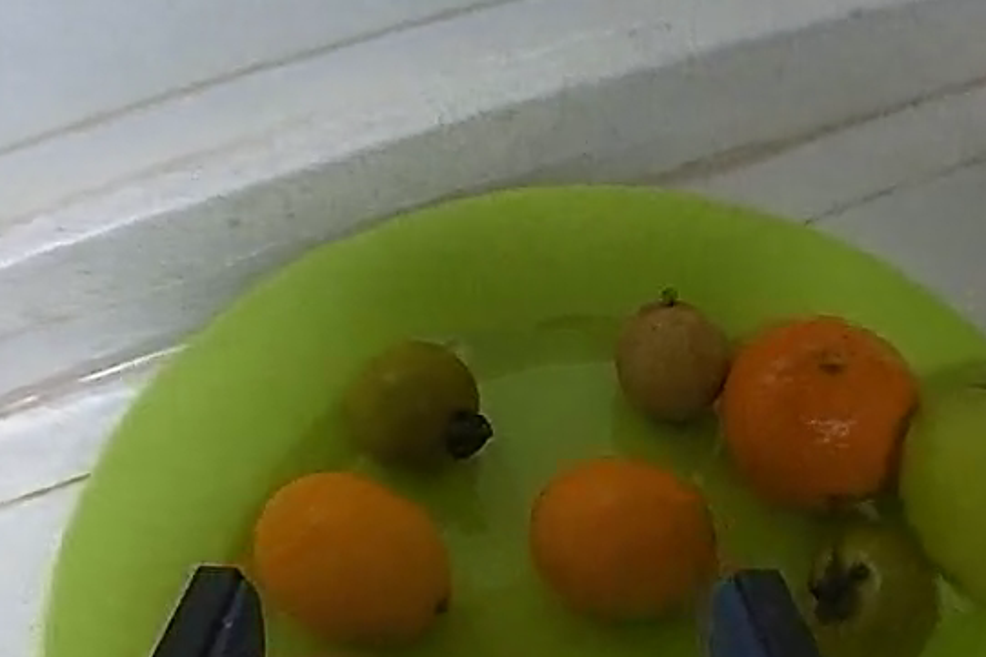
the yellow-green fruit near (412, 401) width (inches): 1.1
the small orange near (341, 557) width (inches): 1.5
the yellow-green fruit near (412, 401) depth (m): 0.228
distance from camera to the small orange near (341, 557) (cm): 19.9
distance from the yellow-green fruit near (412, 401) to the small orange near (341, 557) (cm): 4.0
